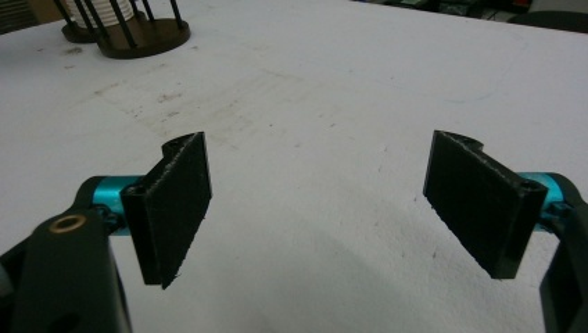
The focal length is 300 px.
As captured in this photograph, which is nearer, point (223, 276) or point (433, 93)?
point (223, 276)

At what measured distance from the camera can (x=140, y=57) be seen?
33.5 cm

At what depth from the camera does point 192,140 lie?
96 mm

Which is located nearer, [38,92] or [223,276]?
[223,276]

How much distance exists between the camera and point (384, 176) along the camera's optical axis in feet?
0.57

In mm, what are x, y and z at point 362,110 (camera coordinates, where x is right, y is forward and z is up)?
(52, 226, 42)

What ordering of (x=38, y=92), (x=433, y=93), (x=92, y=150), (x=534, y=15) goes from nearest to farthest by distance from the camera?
(x=92, y=150) → (x=433, y=93) → (x=38, y=92) → (x=534, y=15)

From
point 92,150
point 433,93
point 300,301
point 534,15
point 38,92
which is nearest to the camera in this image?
point 300,301

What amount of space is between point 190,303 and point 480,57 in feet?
1.02

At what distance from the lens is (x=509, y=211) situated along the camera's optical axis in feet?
0.23

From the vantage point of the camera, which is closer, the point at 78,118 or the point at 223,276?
the point at 223,276

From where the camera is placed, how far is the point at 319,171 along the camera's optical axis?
0.593 feet

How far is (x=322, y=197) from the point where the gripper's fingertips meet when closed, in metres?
0.05

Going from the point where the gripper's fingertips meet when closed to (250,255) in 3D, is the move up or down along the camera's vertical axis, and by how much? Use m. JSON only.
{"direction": "down", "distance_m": 0.035}

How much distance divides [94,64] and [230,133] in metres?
0.23

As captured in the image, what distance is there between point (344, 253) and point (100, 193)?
0.10 meters

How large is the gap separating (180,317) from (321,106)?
169 millimetres

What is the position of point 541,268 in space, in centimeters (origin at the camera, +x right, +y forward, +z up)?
(10.6, 12.8, -4.4)

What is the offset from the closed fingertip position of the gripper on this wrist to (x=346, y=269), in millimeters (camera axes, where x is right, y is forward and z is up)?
(14, 21, -39)

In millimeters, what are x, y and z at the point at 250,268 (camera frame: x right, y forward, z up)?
(-20, 136, -46)

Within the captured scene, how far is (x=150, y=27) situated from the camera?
383 mm

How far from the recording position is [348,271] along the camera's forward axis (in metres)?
0.13

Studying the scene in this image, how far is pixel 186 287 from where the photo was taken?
0.13 metres

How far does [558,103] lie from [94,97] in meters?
0.38

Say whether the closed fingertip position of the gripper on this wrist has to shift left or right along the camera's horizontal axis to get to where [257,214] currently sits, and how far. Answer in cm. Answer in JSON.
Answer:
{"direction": "left", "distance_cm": 2.8}

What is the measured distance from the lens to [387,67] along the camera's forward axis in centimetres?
27.7

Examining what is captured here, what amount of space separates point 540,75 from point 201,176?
289 mm
